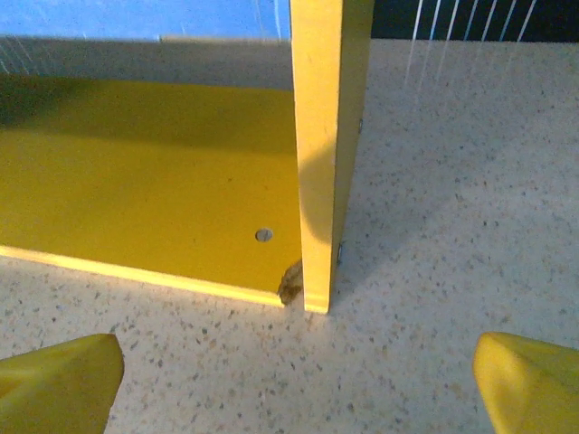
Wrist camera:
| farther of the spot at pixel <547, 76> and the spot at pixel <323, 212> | the spot at pixel <547, 76> |
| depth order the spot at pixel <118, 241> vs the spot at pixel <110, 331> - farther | the spot at pixel <118, 241> |
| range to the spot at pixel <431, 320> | 172 millimeters |
